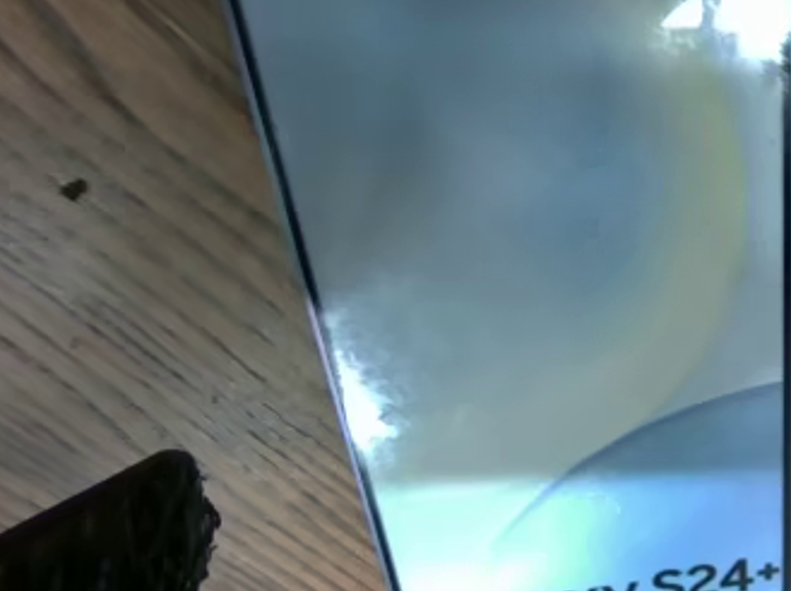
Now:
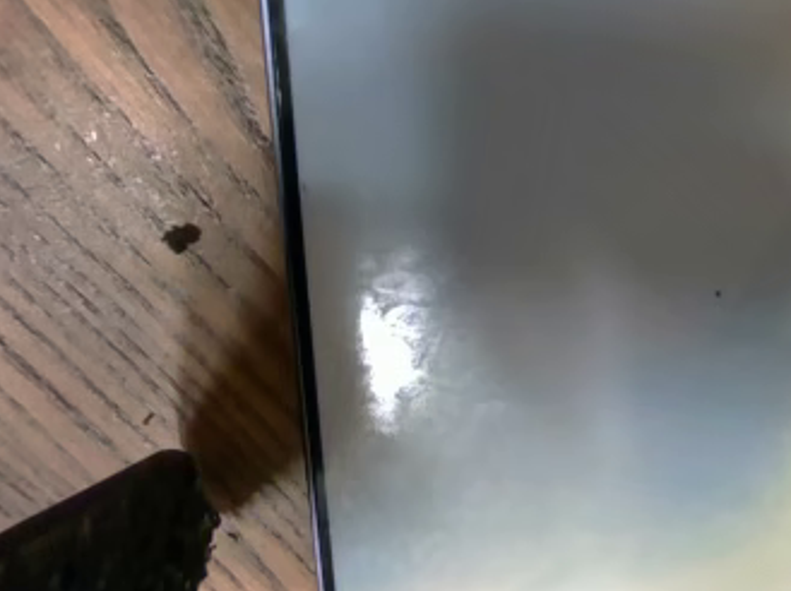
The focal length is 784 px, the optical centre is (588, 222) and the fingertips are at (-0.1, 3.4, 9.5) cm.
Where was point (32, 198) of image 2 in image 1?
out of view
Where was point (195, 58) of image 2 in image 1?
[61, 56]
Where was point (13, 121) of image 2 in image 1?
out of view
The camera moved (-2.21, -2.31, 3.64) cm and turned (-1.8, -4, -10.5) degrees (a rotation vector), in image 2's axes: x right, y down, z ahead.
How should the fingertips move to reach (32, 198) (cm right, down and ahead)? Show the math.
Same point in image 1: out of view, so can't triangulate
Depth by eye ~ 8.3 cm
Right of the camera = (x - centre x) * depth / focal length = (32 - 588) * 8.3 / 784 = -5.9 cm
Down from the camera = (y - centre y) * depth / focal length = (198 - 222) * 8.3 / 784 = -0.3 cm
From the fingertips = (right, down, depth) - fingertips = (-5.9, -0.3, 8.3) - (-0.1, 3.4, 9.5) = (-5.8, -3.7, -1.2) cm
Would closing now pinch that exact spot? no
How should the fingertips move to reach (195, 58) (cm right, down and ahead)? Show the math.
Same point in image 1: (61, 56)
Lens distortion: small
With the camera's turn undone = (61, 56) rotated by (1.8, 4, 10.5) degrees = (172, -48)
Parallax in y = -48 - 58 = -106 px
Pixels from centre = -48 - 222 = -270 px
Depth = (focal length * move down - pixels from centre * move ahead) / parallax = (784 * (-2.31) - (-270) * 3.64) / (-106) = (-1811.04 - (-982.8)) / (-106) = -828.24 / (-106) = 7.8 cm
Right of the camera = (x - centre x) * depth / focal length = (195 - 588) * 7.8 / 784 = -3.9 cm
Down from the camera = (y - centre y) * depth / focal length = (58 - 222) * 7.8 / 784 = -1.6 cm
From the fingertips = (right, down, depth) - fingertips = (-3.9, -1.6, 7.8) - (-0.1, 3.4, 9.5) = (-3.8, -5.0, -1.7) cm
Would closing now pinch that exact spot? no
